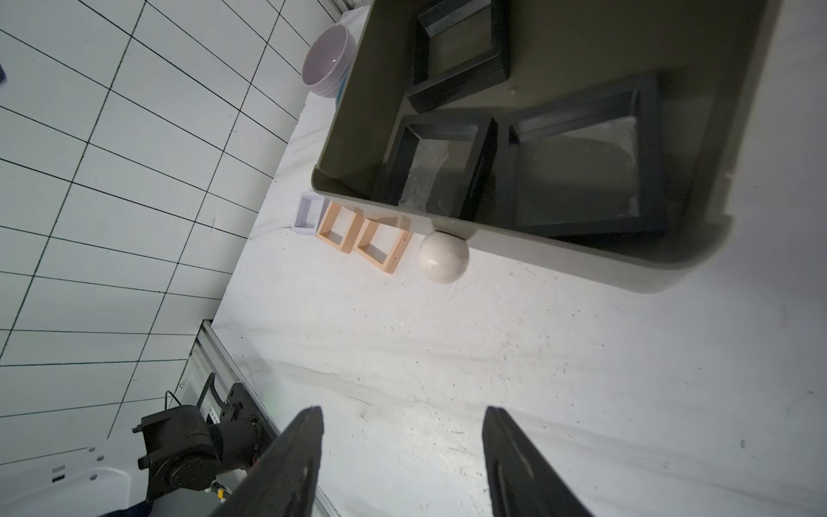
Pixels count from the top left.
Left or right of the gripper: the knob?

Right.

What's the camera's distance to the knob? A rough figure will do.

6in.

